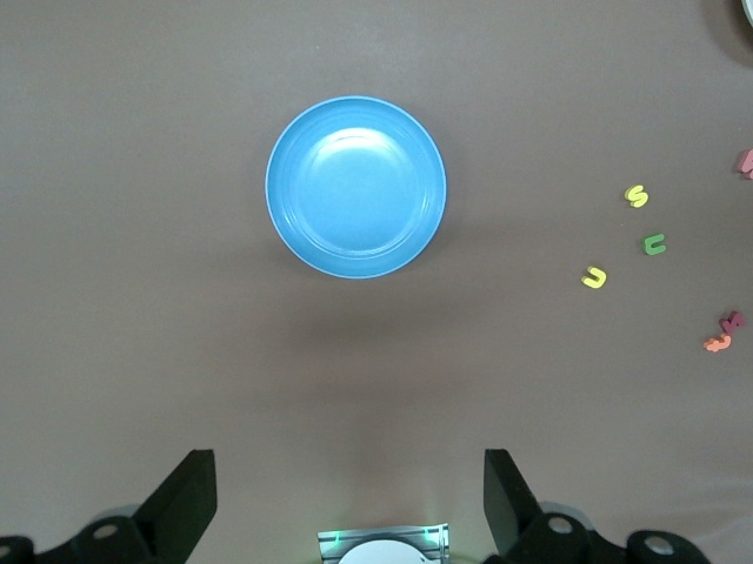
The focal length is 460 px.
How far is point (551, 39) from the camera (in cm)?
47.8
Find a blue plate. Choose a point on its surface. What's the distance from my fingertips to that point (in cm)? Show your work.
Where the fingertips would meet: at (351, 459), depth ≈ 16.4 cm
Blue plate: at (357, 186), depth ≈ 51.5 cm
Ahead = object depth - fingertip depth = 51.5 - 16.4 = 35.1 cm
Right of the fingertips ≈ -1.6 cm
Down from the fingertips ≈ -17.6 cm
Total distance = √(ahead² + right² + down²) = √(35.1² + (-1.6)² + (-17.6)²) = 39.3 cm
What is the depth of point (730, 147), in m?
0.518
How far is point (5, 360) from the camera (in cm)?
57.4
